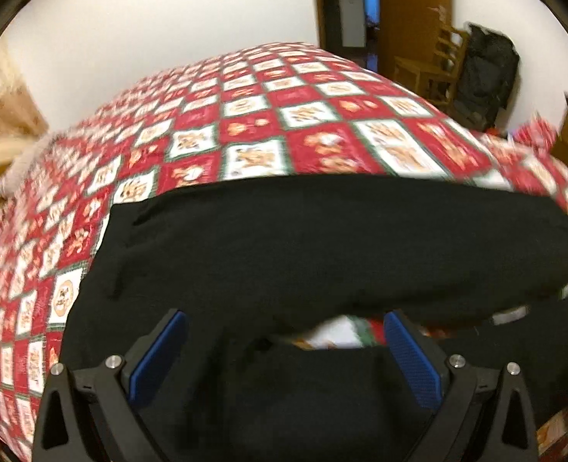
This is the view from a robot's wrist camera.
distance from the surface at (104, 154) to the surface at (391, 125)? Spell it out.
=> five hundred ninety-two millimetres
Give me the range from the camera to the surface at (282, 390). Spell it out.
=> one hundred twenty-four millimetres
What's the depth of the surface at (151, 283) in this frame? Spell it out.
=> one hundred eighty-five millimetres
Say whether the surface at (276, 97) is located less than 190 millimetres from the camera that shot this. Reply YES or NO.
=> NO
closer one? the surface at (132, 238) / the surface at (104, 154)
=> the surface at (132, 238)
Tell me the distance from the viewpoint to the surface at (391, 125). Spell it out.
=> three hundred eight millimetres
